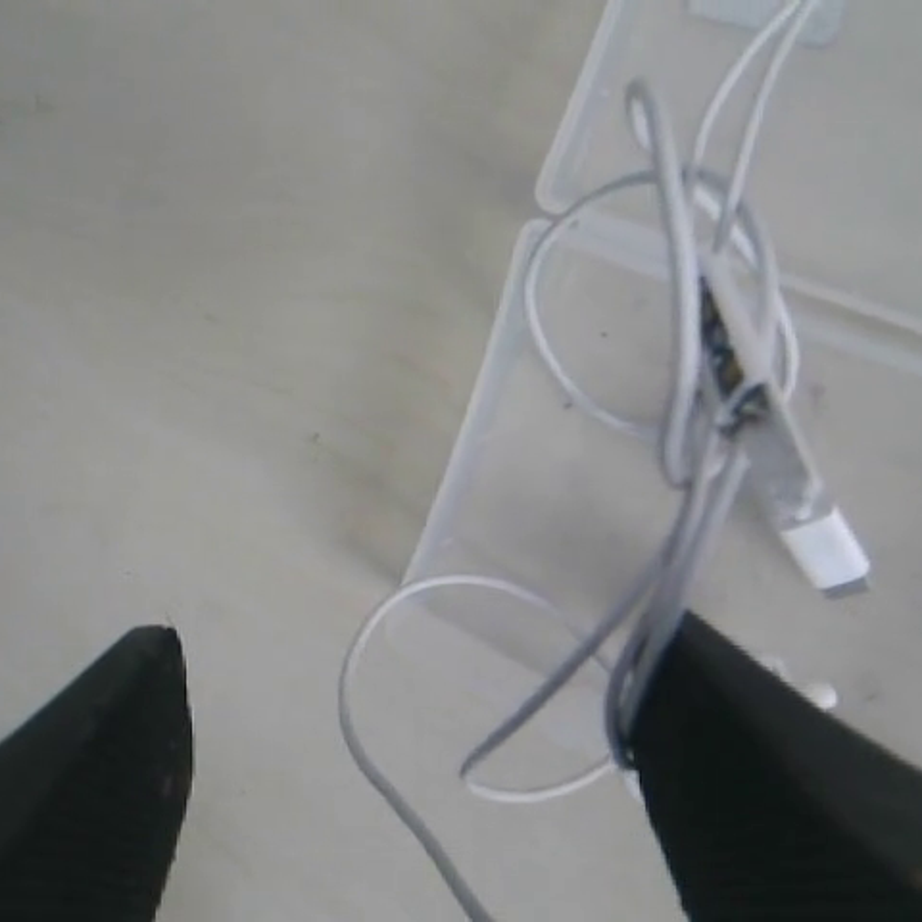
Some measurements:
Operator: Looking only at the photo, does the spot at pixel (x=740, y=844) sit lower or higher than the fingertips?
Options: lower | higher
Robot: lower
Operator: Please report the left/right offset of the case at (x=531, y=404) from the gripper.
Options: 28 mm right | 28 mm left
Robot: 28 mm right
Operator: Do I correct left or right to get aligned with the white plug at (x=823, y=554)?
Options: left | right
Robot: right
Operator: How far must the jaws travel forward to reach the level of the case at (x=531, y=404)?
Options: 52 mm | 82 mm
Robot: 82 mm
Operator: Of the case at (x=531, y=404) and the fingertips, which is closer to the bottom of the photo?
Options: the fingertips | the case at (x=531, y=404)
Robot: the fingertips
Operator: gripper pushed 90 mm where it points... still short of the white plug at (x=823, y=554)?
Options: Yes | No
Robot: No
